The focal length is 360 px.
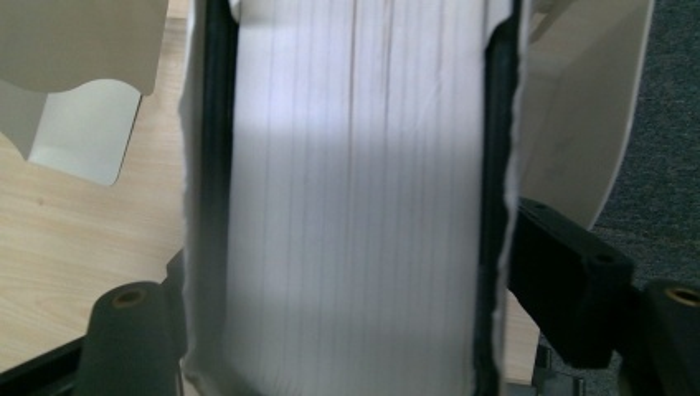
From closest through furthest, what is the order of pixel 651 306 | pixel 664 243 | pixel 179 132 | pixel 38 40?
pixel 651 306
pixel 38 40
pixel 179 132
pixel 664 243

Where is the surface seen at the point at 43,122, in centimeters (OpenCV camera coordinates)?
(-25.5, -6.2, 29.7)

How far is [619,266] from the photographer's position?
0.066m

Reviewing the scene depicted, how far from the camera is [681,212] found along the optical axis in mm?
828

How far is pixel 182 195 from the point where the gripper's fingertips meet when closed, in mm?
215

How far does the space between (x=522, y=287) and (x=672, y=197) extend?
1.031 metres

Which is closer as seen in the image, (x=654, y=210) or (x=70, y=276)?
(x=70, y=276)

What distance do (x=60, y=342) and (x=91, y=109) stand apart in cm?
19.0

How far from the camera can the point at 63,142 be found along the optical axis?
294 mm

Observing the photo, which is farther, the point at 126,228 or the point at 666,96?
the point at 666,96

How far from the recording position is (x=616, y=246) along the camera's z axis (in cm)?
84.4

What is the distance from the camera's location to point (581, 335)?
0.070m

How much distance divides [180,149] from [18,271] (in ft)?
0.572

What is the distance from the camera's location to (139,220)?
28.1 centimetres

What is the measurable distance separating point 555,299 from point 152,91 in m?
0.283

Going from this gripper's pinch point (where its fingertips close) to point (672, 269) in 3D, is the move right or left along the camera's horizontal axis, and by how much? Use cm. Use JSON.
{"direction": "right", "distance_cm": 73.9}

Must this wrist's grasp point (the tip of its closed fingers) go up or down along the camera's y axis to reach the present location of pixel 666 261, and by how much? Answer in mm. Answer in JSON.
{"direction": "down", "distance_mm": 142}

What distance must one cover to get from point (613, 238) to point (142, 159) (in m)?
0.978

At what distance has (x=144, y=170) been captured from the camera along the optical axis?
0.926 feet

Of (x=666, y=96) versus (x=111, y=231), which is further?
(x=666, y=96)

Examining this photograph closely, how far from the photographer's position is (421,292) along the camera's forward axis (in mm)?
62

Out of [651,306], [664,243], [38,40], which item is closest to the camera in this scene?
[651,306]

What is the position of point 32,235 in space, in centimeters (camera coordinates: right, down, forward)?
(-26.3, 3.1, 29.5)

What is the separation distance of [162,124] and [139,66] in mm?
49

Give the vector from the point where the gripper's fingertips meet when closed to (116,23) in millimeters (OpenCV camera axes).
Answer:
(-155, -115, 110)

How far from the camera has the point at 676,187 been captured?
832 millimetres

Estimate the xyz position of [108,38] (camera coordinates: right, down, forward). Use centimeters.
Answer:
(-14.8, -9.8, 21.8)
